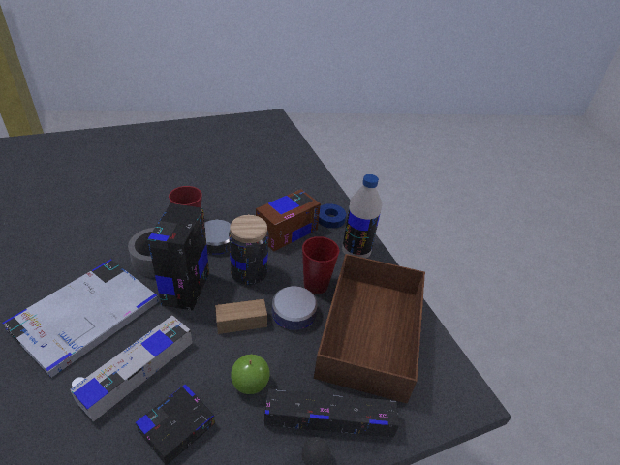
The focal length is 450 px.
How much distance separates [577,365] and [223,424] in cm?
175.7

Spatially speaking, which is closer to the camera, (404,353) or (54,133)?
(404,353)

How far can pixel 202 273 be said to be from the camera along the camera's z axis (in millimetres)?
888

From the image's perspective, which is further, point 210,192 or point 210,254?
point 210,192

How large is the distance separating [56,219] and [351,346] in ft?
2.345

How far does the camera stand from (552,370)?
1.871 m

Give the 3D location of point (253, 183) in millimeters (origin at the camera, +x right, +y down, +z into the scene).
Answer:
(-148, -128, 1186)

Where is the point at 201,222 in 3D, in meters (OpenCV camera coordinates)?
(-0.197, -0.019, 0.829)

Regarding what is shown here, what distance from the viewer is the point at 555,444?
64.32 inches

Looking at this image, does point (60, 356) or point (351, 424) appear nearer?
point (351, 424)

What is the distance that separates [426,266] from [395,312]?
144.8 centimetres

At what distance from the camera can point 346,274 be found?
943mm

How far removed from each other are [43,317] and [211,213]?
0.415 metres

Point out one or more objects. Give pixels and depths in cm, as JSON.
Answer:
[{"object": "jar", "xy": [248, 249], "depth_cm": 84.8}, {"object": "can", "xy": [217, 236], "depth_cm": 96.8}, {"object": "box", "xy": [175, 423], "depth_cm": 66.5}]

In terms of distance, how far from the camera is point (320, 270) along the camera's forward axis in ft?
2.816

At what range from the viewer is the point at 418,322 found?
0.802 m

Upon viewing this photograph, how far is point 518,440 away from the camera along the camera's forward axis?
1.634 metres

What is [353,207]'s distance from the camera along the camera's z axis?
92.6 cm
